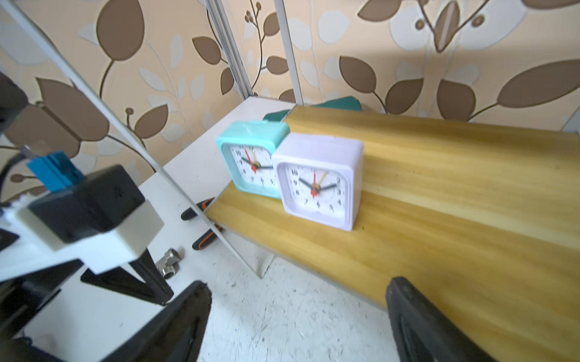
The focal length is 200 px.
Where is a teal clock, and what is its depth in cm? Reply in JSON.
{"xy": [248, 142], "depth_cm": 16.5}
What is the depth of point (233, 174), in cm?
19.7
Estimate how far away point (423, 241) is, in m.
0.15
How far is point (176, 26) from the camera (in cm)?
55.2
